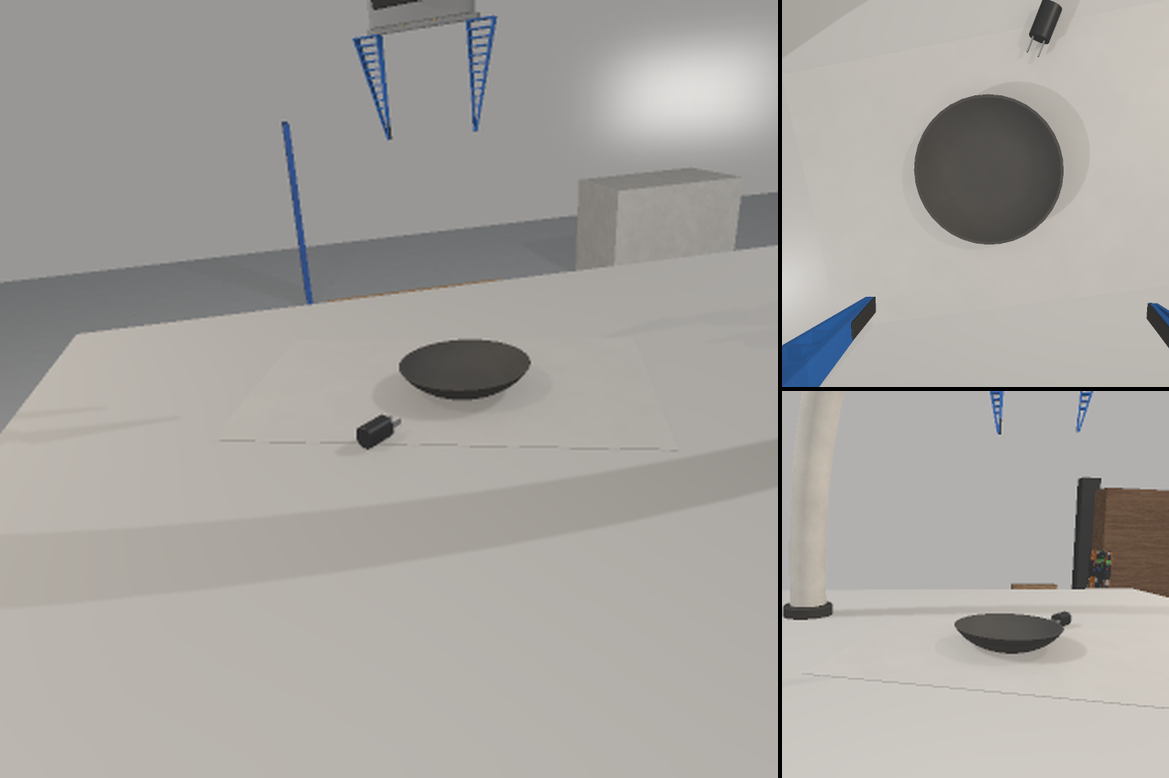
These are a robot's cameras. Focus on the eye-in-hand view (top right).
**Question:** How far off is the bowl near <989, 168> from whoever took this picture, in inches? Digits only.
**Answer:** 16.2

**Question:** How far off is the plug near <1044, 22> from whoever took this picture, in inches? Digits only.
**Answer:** 14.4

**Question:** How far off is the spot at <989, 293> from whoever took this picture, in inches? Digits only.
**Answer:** 17.1

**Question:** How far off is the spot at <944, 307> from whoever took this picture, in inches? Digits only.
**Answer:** 17.5

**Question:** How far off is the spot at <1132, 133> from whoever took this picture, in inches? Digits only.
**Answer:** 15.3

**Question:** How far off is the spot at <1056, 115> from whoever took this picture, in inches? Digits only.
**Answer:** 15.7

